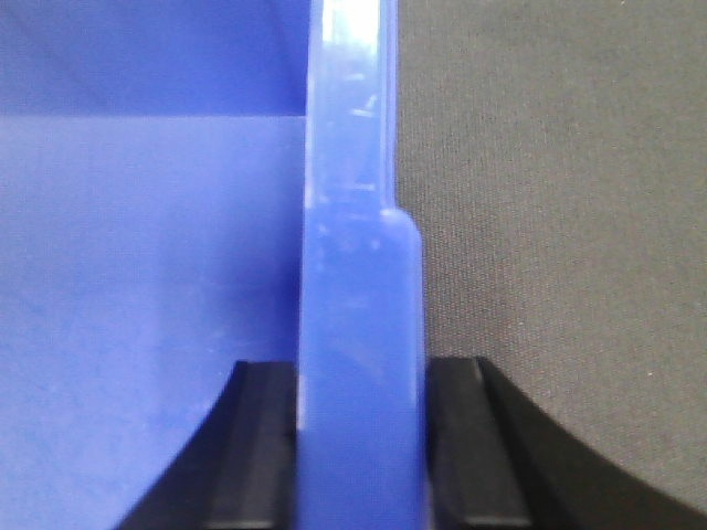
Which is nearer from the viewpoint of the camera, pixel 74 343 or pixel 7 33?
pixel 7 33

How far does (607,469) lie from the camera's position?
0.239 feet

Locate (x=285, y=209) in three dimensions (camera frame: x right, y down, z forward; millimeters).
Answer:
(-36, -18, 285)

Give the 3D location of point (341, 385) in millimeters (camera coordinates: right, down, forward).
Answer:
(-2, 24, 91)

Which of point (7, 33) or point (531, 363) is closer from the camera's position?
point (7, 33)

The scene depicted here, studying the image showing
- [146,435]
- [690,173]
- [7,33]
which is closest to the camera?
[7,33]

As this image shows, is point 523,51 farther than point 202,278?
Yes

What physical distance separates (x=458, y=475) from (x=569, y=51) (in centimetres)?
34.0

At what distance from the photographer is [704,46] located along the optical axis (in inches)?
13.70

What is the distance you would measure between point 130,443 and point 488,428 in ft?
0.725

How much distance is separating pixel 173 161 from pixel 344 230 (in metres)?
0.222

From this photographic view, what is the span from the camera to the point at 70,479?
10.09 inches

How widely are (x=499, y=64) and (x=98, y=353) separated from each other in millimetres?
286

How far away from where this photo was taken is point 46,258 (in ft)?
0.923

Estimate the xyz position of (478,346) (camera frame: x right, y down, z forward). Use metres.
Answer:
(0.068, 0.055, 0.296)

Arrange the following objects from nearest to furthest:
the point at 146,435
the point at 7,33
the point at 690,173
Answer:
the point at 7,33 → the point at 146,435 → the point at 690,173

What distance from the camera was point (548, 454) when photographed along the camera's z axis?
76 mm

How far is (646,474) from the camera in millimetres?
273

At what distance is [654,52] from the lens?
0.352 metres

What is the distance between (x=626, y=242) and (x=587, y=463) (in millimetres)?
269

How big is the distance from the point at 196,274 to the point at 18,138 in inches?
4.99

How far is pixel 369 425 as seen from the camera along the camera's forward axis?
0.091 metres

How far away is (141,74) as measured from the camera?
24.4 cm
